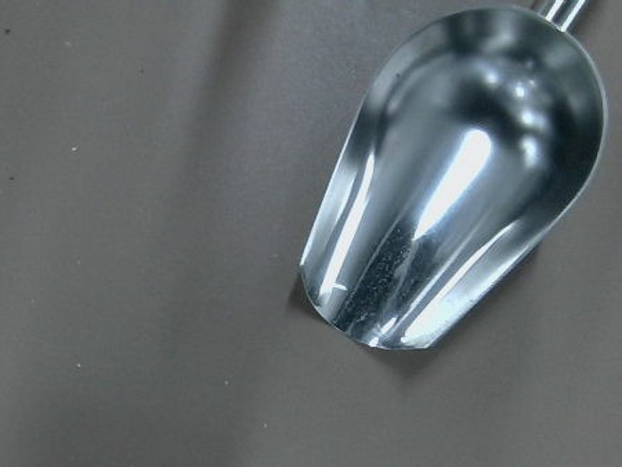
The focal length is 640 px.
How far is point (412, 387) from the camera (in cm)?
29.4
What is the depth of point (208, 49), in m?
0.31
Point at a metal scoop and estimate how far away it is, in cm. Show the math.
Location: (474, 141)
Opposite edges: (369, 90), (546, 232)
Size in pixels = sqrt((546 - 369)^2 + (232 - 90)^2) = 227 px
Actual size ≈ 9.5 cm
Distance from the camera = focal length * actual size / size in pixels = 640 * 9.5 / 227 = 26.8 cm
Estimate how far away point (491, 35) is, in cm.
26.6
